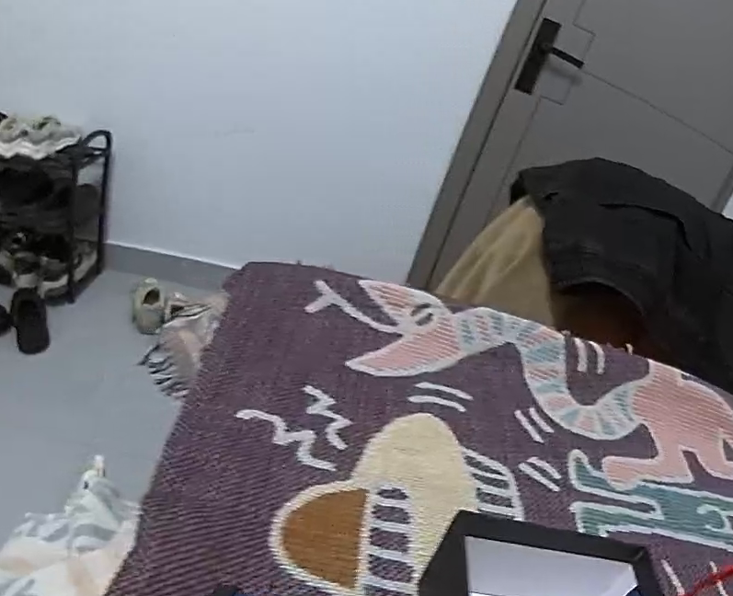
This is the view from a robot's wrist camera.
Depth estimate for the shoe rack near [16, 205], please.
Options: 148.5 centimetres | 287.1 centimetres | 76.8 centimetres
148.5 centimetres
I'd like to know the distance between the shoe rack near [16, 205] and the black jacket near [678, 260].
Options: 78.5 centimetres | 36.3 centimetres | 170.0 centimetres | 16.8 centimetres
170.0 centimetres
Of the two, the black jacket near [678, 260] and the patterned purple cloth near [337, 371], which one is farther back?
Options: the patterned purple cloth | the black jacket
the black jacket
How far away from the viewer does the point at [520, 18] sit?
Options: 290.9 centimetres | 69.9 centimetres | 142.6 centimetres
142.6 centimetres
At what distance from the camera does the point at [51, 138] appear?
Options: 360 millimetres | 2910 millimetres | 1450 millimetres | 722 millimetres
1450 millimetres
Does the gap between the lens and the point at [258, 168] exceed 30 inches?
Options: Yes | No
Yes
